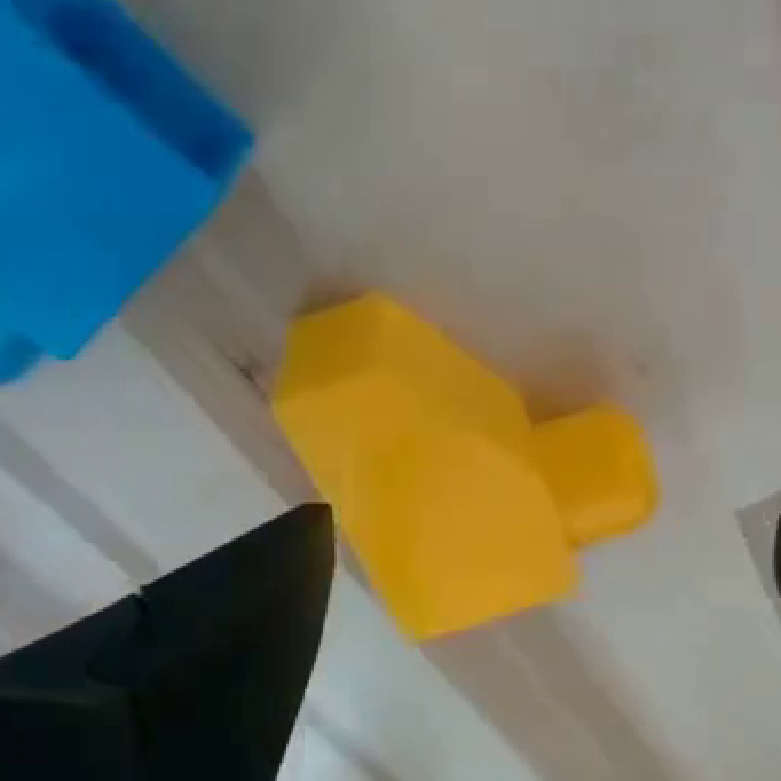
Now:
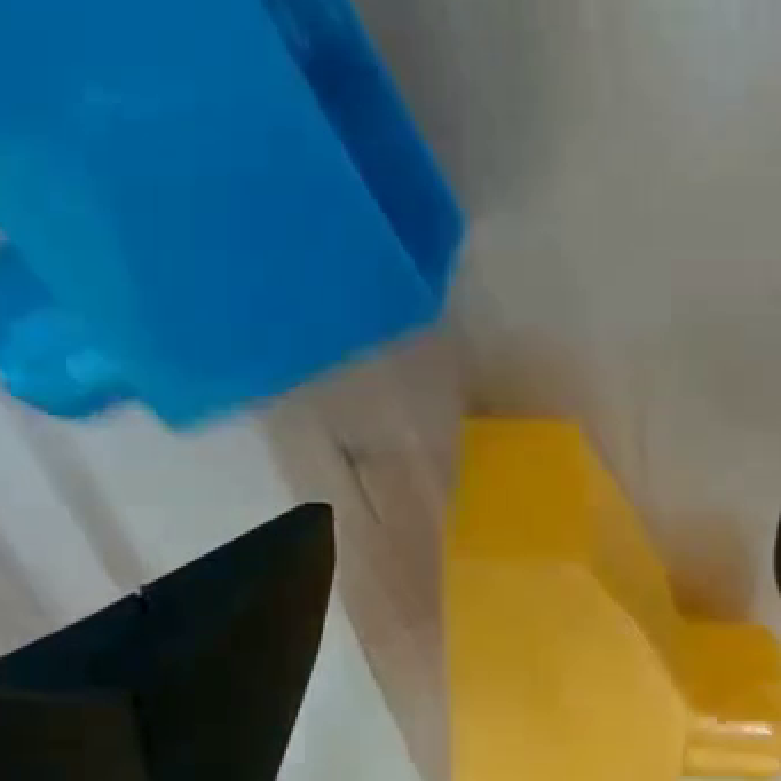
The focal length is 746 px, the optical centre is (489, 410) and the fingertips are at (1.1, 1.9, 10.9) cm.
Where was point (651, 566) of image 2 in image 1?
[502, 394]
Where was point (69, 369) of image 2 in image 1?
out of view
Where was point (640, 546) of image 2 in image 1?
[485, 380]
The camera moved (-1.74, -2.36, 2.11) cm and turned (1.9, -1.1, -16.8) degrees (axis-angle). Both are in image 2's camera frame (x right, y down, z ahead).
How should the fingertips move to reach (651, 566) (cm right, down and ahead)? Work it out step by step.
Same point in image 1: (502, 394)
Lens distortion: small
Corrected for the turn = (502, 394) rotated by (-1.9, 1.1, 16.8) degrees = (517, 425)
Shift in y = 425 - 566 = -141 px
Pixels from centre = 425 - 410 = 15 px
Depth = (focal length · move down - pixels from centre · move ahead) / shift = (746 · (-2.36) - 15 · 2.11) / (-141) = (-1760.56 - 31.65) / (-141) = -1792.21 / (-141) = 12.7 cm
Right of the camera = (x - centre x) · depth / focal length = (651 - 489) · 12.7 / 746 = 2.8 cm
Down from the camera = (y - centre y) · depth / focal length = (566 - 410) · 12.7 / 746 = 2.7 cm
From the fingertips = (right, down, depth) - fingertips = (2.8, 2.7, 12.7) - (1.1, 1.9, 10.9) = (1.7, 0.8, 1.8) cm
Between the fingers? maybe
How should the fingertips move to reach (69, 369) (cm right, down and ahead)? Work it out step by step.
Same point in image 1: out of view, so can't triangulate
Depth ≈ 9.1 cm
Right of the camera = (x - centre x) · depth / focal length = (69 - 489) · 9.1 / 746 = -5.1 cm
Down from the camera = (y - centre y) · depth / focal length = (369 - 410) · 9.1 / 746 = -0.5 cm
From the fingertips = (right, down, depth) - fingertips = (-5.1, -0.5, 9.1) - (1.1, 1.9, 10.9) = (-6.2, -2.4, -1.8) cm
Between the fingers? no
